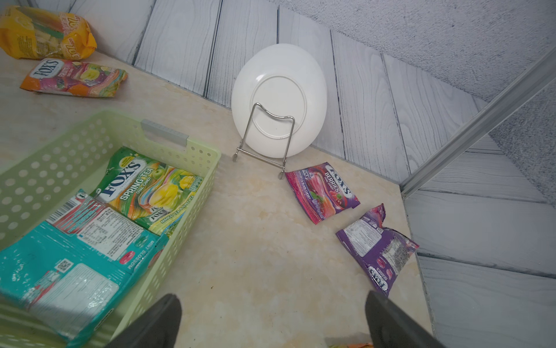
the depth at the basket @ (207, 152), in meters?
Estimated at 0.343 meters.
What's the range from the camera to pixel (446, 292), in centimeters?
About 39.7 centimeters from the camera.
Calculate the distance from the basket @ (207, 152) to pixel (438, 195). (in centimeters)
Roughly 57.0 centimeters.
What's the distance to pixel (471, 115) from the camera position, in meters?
Its depth is about 0.459 meters.
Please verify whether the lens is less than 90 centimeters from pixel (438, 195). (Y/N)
Y.
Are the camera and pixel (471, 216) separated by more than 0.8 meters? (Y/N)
N.
